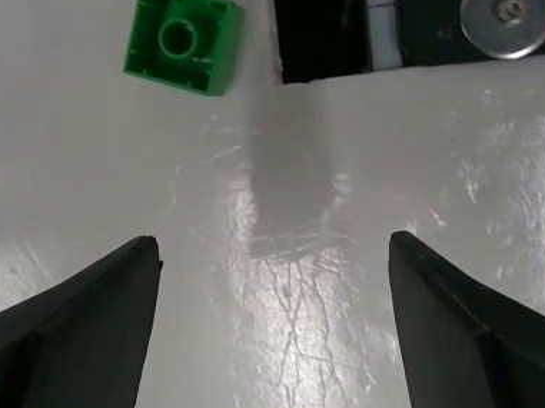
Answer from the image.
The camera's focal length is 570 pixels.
How far to the side of the end effector does the green brick at [183, 40] lie, in millimeters? Tell me briefly.
Roughly 32 mm left for the green brick at [183, 40].
What's the camera's distance to the green brick at [183, 40], in millimeters? Tell me briefly.
Somewhere near 196 mm.
